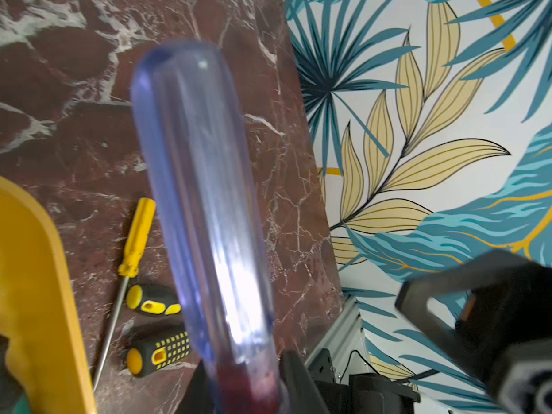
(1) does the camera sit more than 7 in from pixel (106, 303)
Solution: yes
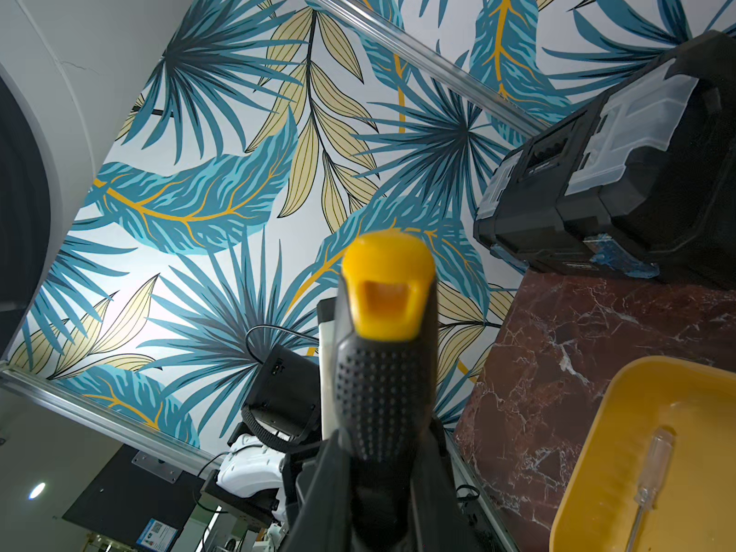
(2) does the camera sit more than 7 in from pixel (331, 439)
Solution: no
